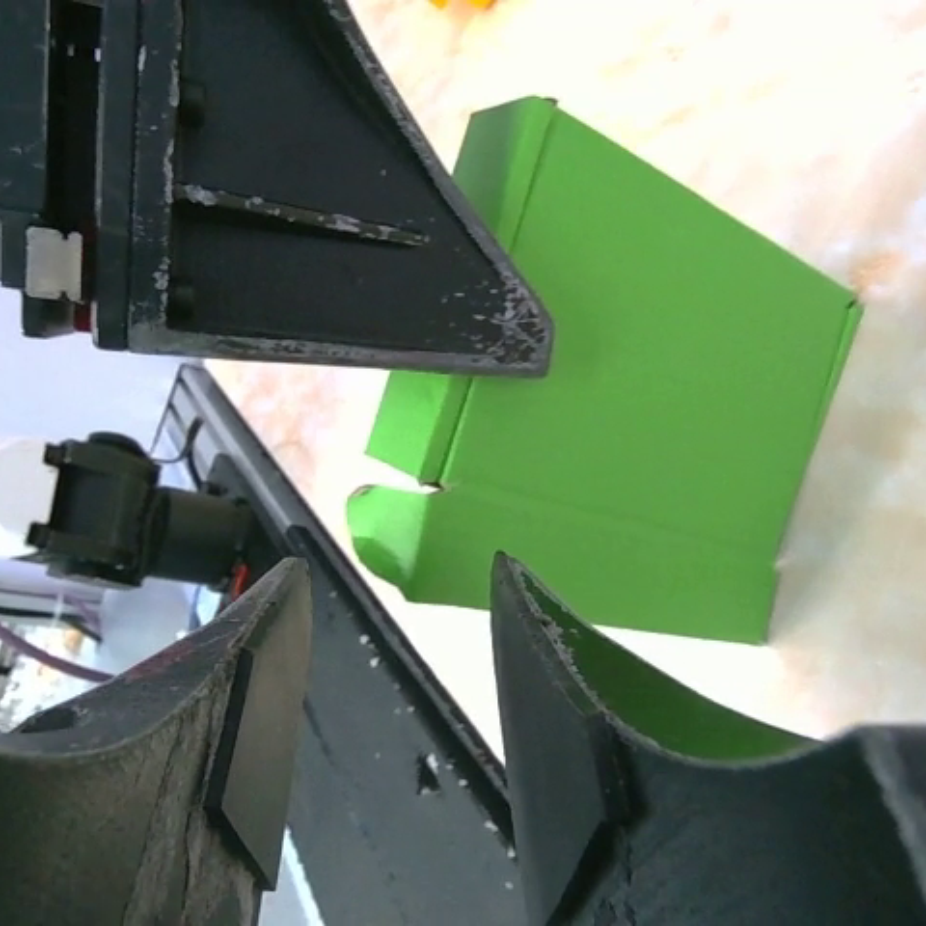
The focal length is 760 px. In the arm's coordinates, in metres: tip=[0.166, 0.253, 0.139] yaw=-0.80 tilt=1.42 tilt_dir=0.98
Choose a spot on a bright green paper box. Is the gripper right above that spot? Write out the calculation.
Bright green paper box: at (637, 473)
Spot straight below the gripper: (704, 638)
Gap right in the picture ≈ 0.015 m (measured parallel to the ground, though from here the point appears left of the landing spot)
Gap up in the picture ≈ 0.033 m
Picture right, in the arm's axes = (cos(yaw), sin(yaw)) = (cos(-0.80), sin(-0.80)) = (0.697, -0.717)
Picture up, in the arm's axes = (-sin(yaw), cos(yaw)) = (0.717, 0.697)
Move = gap right × picture right + gap up × picture up = 0.015 × (0.697, -0.717) + 0.033 × (0.717, 0.697) = (0.034, 0.012) m
Target = tip + move = (0.166, 0.253) + (0.034, 0.012) = (0.200, 0.265) m
Distance to move = √(0.034² + 0.012²) = 0.036 m
Lined up (within 0.02 m)? 0.036 ≥ 0.02, so no
